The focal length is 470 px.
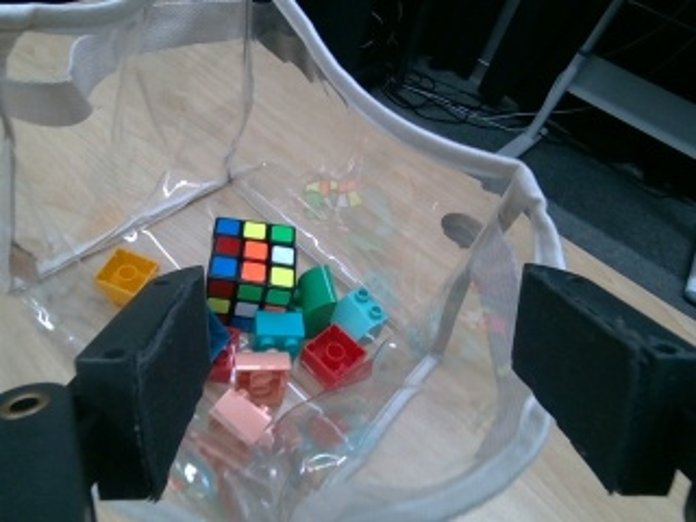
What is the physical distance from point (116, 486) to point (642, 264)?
186.2cm

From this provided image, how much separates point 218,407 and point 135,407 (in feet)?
0.69

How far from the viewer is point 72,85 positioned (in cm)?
19.7

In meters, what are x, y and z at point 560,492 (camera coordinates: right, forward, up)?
(0.140, 0.319, -0.154)

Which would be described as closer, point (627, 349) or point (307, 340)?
point (627, 349)

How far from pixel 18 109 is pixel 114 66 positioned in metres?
0.07

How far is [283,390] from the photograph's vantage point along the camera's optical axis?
288mm

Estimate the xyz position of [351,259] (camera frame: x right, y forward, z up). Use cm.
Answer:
(0.2, 40.5, 0.1)

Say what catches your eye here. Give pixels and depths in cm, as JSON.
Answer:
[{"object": "red brick", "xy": [333, 355], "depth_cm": 32.4}, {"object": "teal brick", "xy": [359, 314], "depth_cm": 33.1}, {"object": "green brick", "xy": [316, 296], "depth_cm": 31.5}, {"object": "yellow brick", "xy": [125, 272], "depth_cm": 31.3}]

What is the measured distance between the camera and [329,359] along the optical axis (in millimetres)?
315

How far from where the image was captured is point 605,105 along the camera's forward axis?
1.77m

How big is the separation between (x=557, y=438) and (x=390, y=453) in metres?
0.13

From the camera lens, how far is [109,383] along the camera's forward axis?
0.207 feet

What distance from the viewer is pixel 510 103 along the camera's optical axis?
6.927 ft

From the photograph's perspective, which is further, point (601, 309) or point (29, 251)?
point (29, 251)

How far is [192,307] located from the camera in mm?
87

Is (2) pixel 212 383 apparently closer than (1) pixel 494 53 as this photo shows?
Yes

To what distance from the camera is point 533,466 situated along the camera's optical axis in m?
0.33
